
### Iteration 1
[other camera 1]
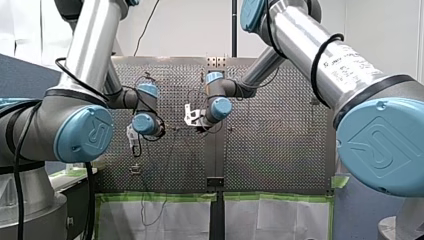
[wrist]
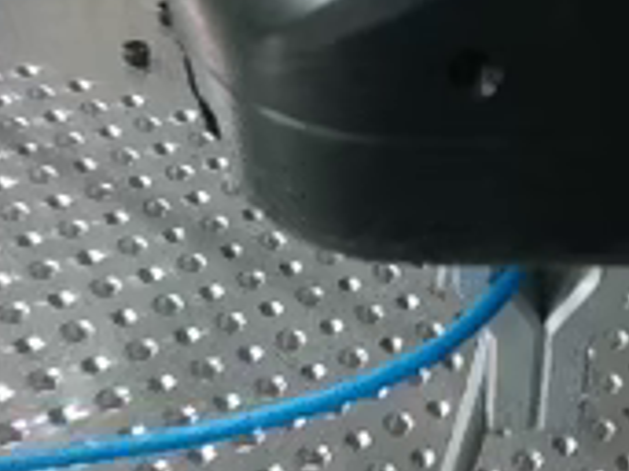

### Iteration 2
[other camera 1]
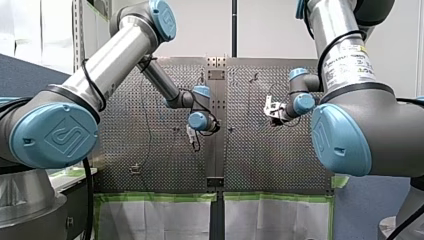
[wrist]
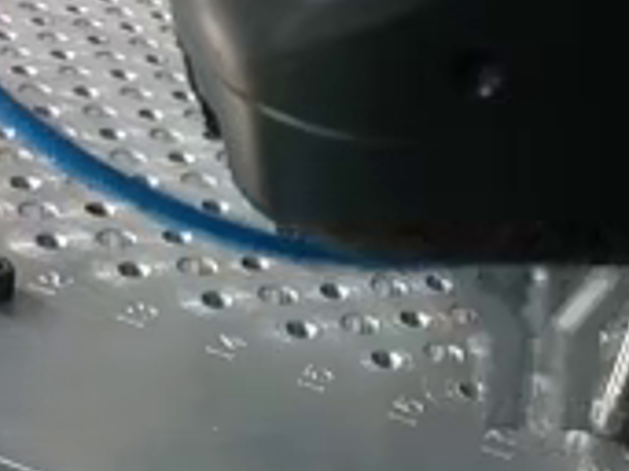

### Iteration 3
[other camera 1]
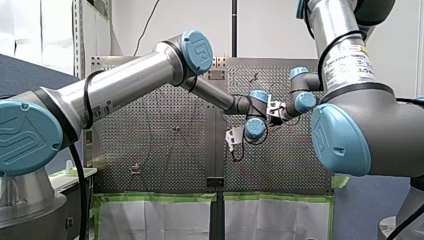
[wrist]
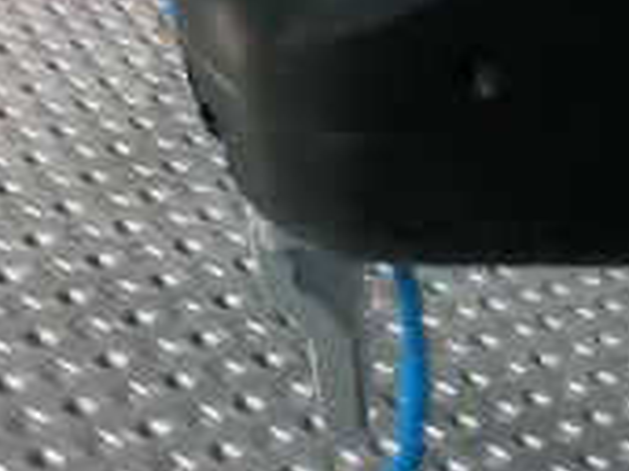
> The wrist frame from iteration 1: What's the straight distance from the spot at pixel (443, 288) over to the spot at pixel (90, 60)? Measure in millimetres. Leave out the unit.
167
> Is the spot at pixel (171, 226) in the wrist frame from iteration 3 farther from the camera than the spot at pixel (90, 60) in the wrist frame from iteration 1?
no
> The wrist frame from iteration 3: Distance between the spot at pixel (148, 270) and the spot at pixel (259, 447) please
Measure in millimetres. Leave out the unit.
77
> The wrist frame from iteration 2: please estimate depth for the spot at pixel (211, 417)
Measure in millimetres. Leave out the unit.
211
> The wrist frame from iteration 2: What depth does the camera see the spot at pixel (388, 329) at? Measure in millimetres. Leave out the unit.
250
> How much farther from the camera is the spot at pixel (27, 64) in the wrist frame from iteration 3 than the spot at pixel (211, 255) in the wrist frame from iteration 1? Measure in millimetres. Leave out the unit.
74
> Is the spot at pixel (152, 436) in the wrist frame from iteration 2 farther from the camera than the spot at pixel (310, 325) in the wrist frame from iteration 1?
no
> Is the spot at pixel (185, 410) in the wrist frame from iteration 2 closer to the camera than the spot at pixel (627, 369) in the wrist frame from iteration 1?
yes
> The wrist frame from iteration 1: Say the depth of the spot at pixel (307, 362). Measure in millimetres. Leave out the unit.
342
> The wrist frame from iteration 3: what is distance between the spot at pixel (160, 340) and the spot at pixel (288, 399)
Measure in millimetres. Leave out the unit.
41
